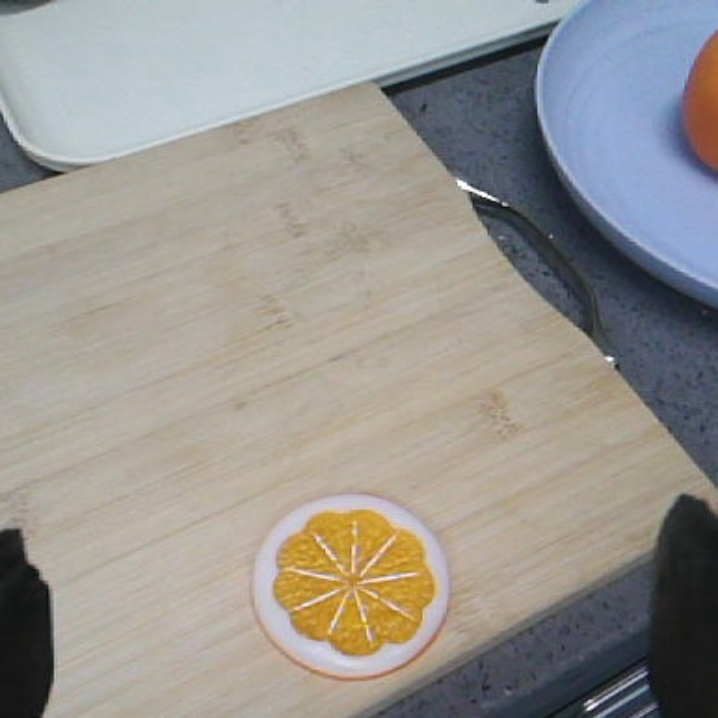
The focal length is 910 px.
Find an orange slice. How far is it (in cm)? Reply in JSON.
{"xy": [354, 577], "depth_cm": 27.1}
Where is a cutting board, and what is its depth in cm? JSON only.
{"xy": [138, 354], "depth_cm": 31.8}
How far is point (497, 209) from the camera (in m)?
0.38
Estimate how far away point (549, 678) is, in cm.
27.1
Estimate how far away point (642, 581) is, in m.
0.29
